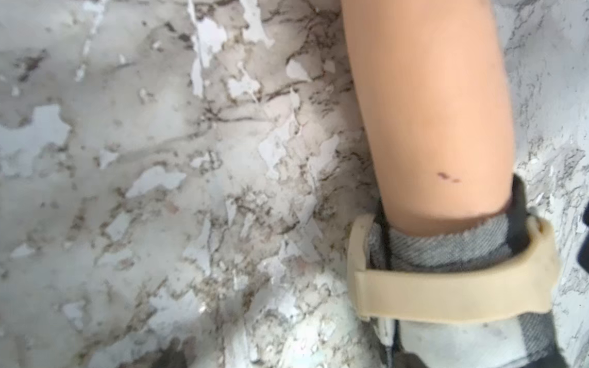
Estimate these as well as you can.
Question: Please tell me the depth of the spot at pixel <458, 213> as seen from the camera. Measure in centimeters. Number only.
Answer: 9.7

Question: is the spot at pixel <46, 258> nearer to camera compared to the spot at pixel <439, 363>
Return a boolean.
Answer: true

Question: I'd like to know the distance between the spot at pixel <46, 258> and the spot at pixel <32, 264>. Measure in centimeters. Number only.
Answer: 0.3

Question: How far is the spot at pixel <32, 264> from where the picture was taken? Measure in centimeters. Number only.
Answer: 7.7

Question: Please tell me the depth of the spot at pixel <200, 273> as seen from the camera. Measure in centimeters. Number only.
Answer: 10.1

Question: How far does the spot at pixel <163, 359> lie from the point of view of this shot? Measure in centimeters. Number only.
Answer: 8.9

